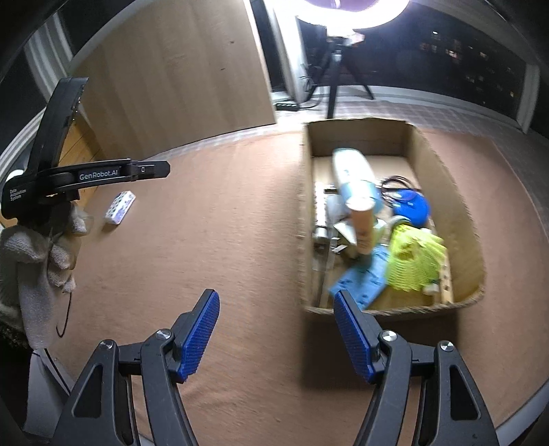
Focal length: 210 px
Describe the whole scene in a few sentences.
An open cardboard box holding a jumble of small items sits on a brown-covered table, with a small packet lying off to the left. Black gripper jaws with blue tips reach in from the bottom, and another black robotic gripper stands at the left beside a grey fabric glove. A lit ring light on a tripod stands at the back in front of dark windows.
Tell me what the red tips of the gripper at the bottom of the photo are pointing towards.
The tips are blue, not red; they point up towards the tabletop and box.
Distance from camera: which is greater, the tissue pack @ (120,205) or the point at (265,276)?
tissue pack @ (120,205)
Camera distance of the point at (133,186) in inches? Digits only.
16.7
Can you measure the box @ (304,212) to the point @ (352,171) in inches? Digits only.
3.6
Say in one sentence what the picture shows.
It shows a brown tabletop with an open cardboard box of assorted items, viewed from above a pair of blue-tipped gripper jaws, with a second black gripper at the left.
